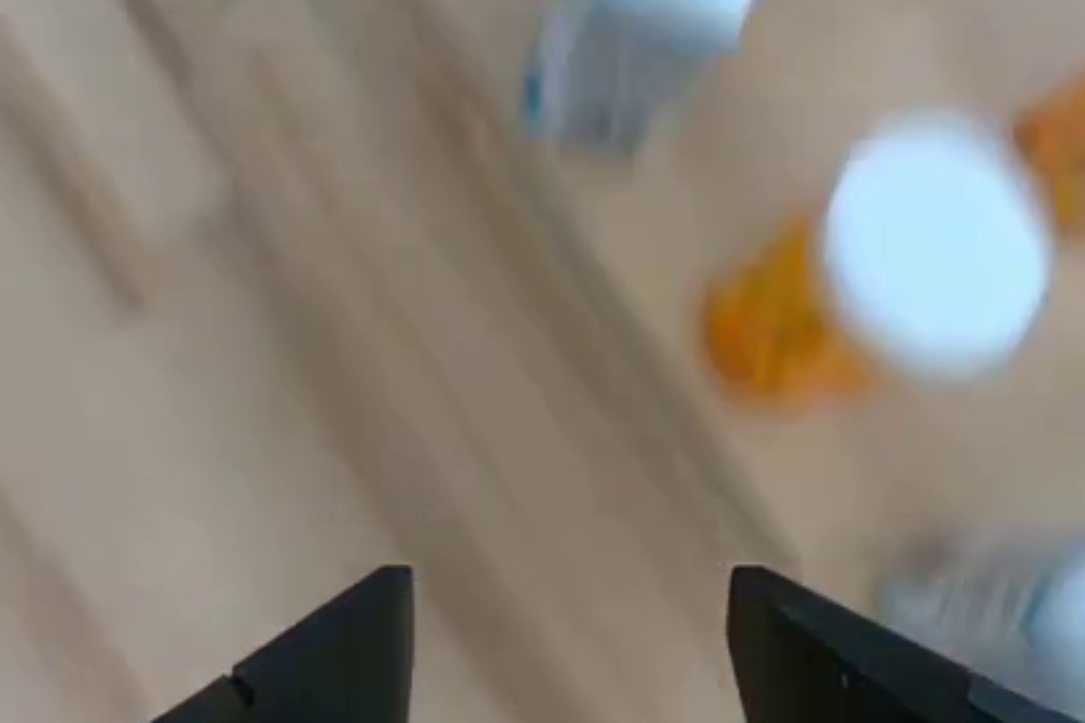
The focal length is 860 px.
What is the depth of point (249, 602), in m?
0.332
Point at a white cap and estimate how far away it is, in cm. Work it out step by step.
Position in the image: (938, 236)
Endpoints: (834, 193), (1042, 297)
Size in pixels = sqrt((1042 - 834)^2 + (297 - 193)^2) = 233 px
Physical size: about 4.4 cm
Distance = focal length * physical size / size in pixels = 860 * 4.4 / 233 = 16.2 cm
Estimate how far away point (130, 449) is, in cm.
33.2
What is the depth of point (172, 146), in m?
0.350
